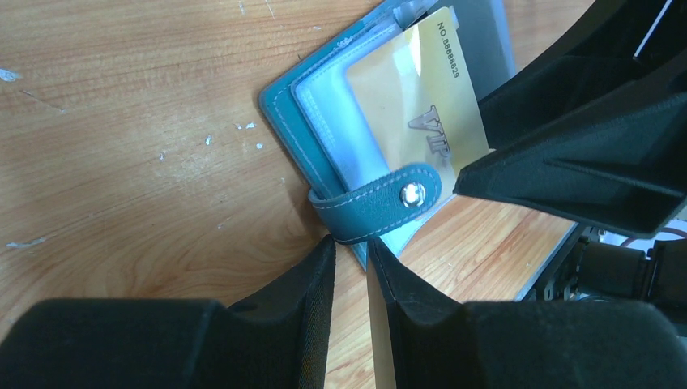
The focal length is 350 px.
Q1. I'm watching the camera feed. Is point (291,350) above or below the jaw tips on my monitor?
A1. below

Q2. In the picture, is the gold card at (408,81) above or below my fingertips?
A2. above

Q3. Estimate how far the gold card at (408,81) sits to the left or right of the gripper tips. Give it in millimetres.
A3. 25 right

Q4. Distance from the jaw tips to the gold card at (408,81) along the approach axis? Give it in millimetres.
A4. 54

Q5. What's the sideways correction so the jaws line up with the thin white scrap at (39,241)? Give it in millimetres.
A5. 77 left

